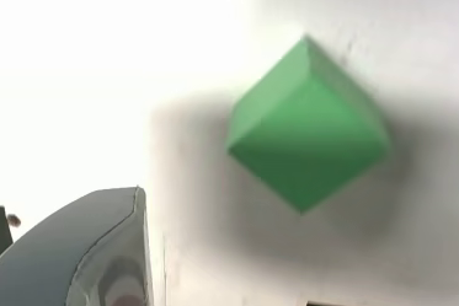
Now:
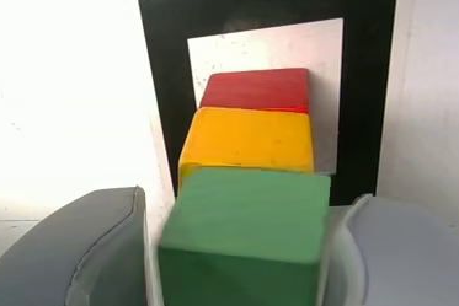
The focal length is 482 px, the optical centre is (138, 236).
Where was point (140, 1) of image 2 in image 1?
[309, 303]
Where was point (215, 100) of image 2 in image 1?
out of view
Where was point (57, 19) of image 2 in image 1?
[236, 294]
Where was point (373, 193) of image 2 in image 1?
out of view
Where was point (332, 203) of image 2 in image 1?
out of view
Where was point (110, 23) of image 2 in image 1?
out of view
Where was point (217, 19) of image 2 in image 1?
out of view
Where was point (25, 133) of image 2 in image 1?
out of view
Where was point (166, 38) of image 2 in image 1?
out of view
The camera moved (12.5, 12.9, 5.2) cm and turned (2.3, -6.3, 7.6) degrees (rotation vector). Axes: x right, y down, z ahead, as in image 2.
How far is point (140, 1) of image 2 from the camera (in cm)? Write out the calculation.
Match in image 1: (309, 303)
Lens distortion: small
Corrected for the turn = (309, 303) rotated by (-2.3, 6.3, -7.6) degrees = (382, 298)
Parallax in y = 298 − 1 = 297 px
Pixels from centre = 298 − 236 = 62 px
Depth = (focal length × move down − pixels from centre × move ahead) / parallax = (482 × 12.9 − 62 × 5.2) / 297 = (6217.8 − 322.4) / 297 = 5895.4 / 297 = 19.8 cm
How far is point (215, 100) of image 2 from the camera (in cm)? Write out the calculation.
Match in image 1: out of view, so can't triangulate
Depth ≈ 18.5 cm
